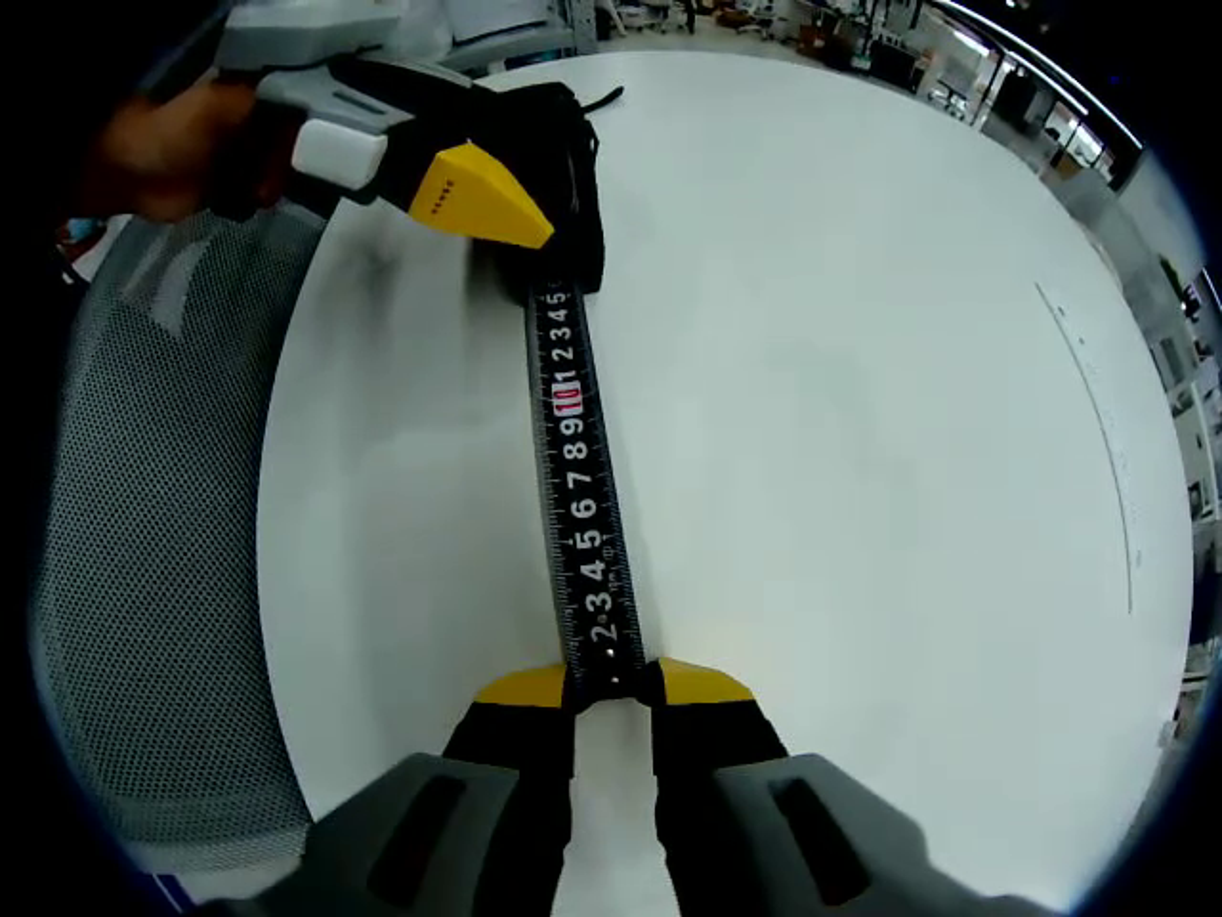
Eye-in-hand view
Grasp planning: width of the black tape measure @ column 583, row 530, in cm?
~2.2 cm
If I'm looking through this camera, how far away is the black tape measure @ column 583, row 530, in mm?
~121 mm
